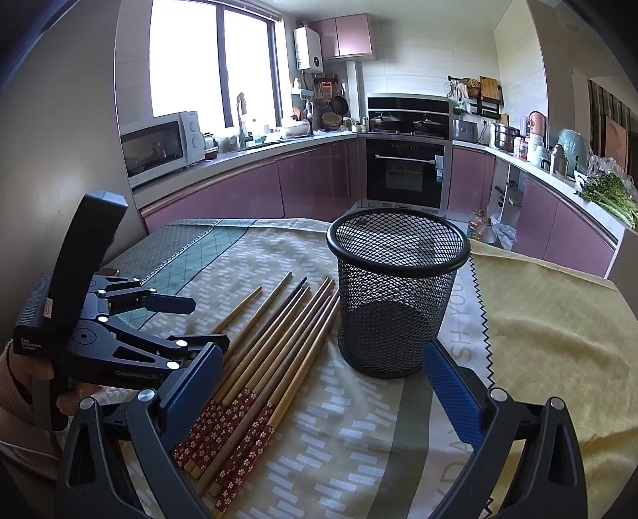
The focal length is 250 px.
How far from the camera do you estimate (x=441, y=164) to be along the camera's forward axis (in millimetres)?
1881

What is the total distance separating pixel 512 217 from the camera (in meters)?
1.22

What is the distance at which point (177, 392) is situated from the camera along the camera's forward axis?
6.8 centimetres

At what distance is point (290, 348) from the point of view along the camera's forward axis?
192 mm

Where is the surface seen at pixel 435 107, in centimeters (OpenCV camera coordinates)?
(119.3, -174.7, 188.5)

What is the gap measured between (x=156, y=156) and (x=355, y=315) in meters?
0.97

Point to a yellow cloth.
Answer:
(558,319)

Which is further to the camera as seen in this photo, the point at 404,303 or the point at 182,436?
the point at 404,303

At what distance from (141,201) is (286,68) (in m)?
2.14

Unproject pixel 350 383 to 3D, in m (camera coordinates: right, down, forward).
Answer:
(0.022, 0.076, 0.163)

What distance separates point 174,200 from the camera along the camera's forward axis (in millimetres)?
638

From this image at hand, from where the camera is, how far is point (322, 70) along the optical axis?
6.557 feet

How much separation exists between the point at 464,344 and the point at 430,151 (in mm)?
2253

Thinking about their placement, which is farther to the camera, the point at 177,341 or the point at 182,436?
the point at 177,341

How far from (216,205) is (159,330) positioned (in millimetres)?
702

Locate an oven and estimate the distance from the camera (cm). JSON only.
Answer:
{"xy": [406, 160], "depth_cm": 201.4}

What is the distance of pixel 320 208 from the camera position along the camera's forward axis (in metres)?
1.67

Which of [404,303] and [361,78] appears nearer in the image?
[404,303]

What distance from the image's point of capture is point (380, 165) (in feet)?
7.07
